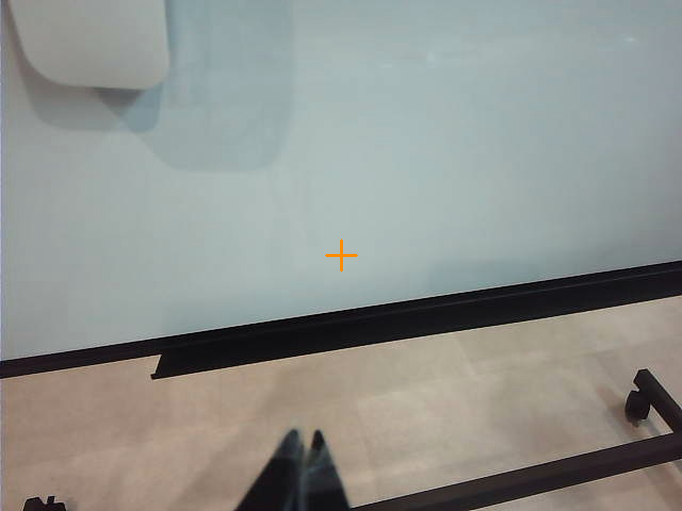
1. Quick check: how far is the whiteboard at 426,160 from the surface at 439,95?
43 mm
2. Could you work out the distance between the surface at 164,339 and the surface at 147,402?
51 mm
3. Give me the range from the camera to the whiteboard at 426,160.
319 mm
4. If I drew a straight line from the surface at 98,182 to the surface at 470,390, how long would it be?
268 mm
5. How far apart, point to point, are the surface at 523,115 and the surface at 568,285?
170 mm
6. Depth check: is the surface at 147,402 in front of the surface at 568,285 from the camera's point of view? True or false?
true
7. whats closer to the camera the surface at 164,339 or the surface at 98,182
the surface at 98,182
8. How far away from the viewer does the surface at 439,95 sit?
294 mm
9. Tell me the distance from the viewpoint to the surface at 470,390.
328 mm
